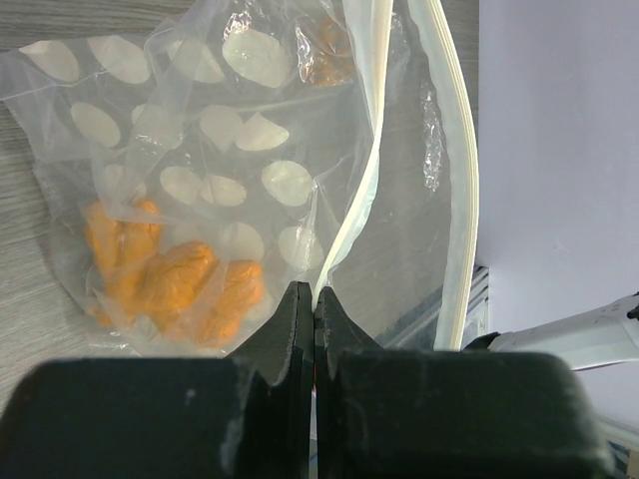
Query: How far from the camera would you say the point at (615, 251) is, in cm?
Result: ~68.8 centimetres
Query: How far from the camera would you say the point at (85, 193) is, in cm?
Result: ~27.1 centimetres
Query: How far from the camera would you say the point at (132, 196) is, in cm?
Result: ~26.9 centimetres
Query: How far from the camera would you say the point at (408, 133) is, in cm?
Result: ~56.5 centimetres
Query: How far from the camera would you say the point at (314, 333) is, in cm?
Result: ~9.5 centimetres
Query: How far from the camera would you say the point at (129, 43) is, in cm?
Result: ~28.1 centimetres
